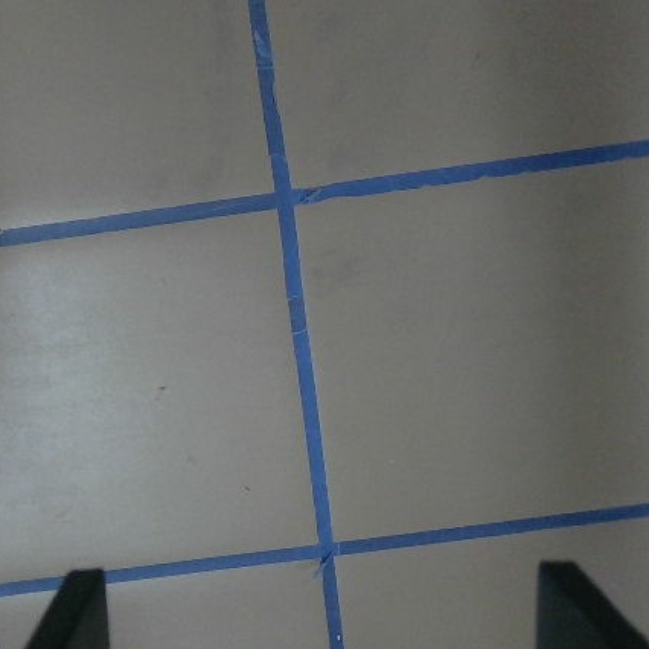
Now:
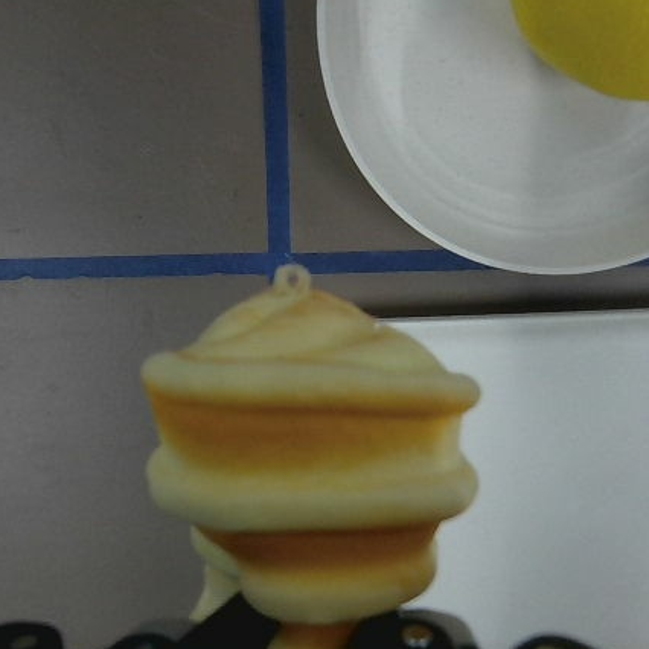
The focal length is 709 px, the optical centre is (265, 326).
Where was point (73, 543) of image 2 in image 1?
[504, 402]
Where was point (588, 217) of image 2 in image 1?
out of view
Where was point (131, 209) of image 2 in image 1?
[565, 115]
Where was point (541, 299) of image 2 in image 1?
out of view
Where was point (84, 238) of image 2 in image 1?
[529, 141]
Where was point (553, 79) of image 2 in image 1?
out of view
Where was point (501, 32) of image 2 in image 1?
out of view
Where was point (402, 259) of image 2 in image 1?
out of view
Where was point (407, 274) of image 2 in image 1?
out of view
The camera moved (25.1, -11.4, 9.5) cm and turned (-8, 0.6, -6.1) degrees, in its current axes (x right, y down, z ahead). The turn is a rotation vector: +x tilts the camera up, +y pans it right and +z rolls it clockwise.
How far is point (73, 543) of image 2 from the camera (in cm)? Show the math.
Same point in image 1: (504, 402)
Lens distortion: small
With the camera's turn undone = (504, 402) rotated by (8, -0.6, 6.1) degrees = (490, 327)
Parallax in x = 490 - 73 = 417 px
Pixels from centre = 490 - 265 = 225 px
Depth = (focal length · move right - pixels from centre · move ahead) / parallax = (709 · 25.1 - 225 · 9.5) / 417 = (17795.9 - 2137.5) / 417 = 15658.4 / 417 = 37.6 cm
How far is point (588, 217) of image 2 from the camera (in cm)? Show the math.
Same point in image 1: out of view, so can't triangulate
Depth ≈ 30.0 cm
